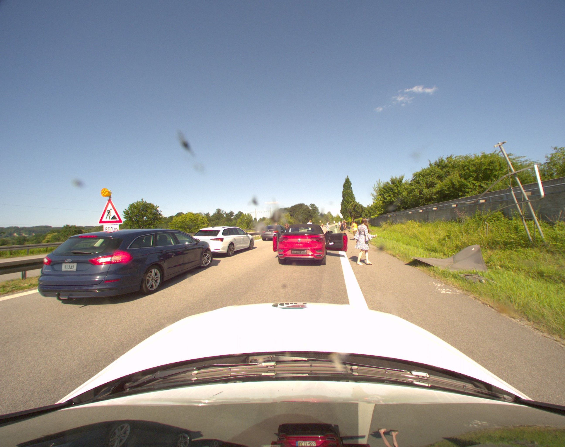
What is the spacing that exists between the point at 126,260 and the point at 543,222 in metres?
12.9

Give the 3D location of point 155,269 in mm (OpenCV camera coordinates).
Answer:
(-3080, 1098, 4984)

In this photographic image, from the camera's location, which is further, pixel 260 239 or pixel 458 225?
pixel 260 239

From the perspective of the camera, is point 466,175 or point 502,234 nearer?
point 502,234

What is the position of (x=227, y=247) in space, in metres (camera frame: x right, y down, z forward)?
(-2.79, 1.19, 10.02)

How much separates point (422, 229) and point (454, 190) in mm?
3564

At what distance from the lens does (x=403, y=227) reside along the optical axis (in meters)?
19.7

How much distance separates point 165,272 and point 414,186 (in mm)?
21218

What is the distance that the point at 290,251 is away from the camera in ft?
24.4

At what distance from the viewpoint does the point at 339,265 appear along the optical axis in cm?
749

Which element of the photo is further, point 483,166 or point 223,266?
point 483,166

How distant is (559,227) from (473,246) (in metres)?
2.13

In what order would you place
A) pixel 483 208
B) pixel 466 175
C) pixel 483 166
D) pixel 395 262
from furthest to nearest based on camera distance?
1. pixel 466 175
2. pixel 483 166
3. pixel 483 208
4. pixel 395 262

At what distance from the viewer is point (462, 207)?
1289cm

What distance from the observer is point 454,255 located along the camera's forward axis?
864cm

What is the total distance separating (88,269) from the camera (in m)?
3.97

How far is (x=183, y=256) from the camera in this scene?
6.13m

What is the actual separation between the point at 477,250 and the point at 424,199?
14.1 meters

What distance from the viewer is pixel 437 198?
17110 mm

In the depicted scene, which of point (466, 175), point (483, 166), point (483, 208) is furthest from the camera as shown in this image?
point (466, 175)

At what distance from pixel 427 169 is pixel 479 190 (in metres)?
6.57

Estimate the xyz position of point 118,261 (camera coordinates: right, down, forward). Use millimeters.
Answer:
(-3293, 753, 4154)

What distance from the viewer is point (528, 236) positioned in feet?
23.1
